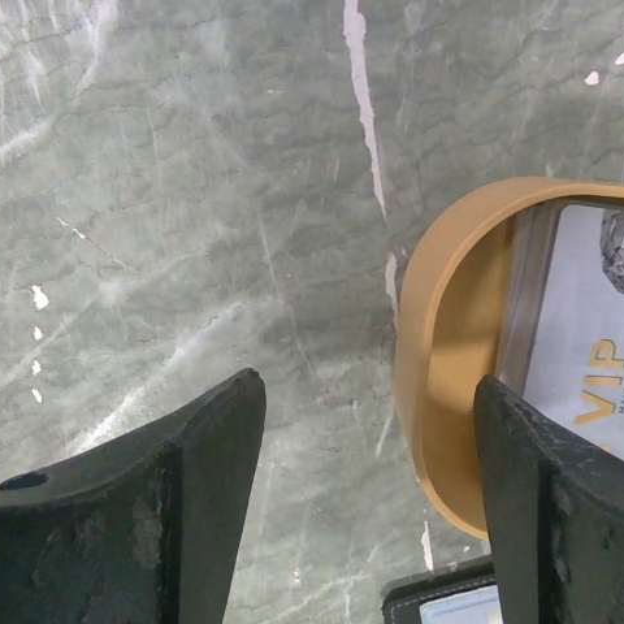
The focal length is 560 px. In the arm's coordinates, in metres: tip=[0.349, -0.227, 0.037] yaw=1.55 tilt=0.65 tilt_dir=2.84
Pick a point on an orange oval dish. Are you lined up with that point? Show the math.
Orange oval dish: at (432, 299)
Going straight down, the gripper lands at: (352, 344)
Error right in the image ≈ 0.013 m
Error up in the image ≈ 0.024 m
Image right, in the arm's axes = (cos(yaw), sin(yaw)) = (cos(1.55), sin(1.55)) = (0.021, 1.000)
Image up, in the arm's axes = (-sin(yaw), cos(yaw)) = (-1.000, 0.021)
Move = error right * image right + error up * image up = 0.013 * (0.021, 1.000) + 0.024 * (-1.000, 0.021) = (-0.024, 0.014) m
Target = tip + move = (0.349, -0.227) + (-0.024, 0.014) = (0.325, -0.213) m
Length of the move = sqrt((-0.024)^2 + 0.014^2) = 0.028 m
Lined up (within 0.02 m)? 0.028 >= 0.02, so no
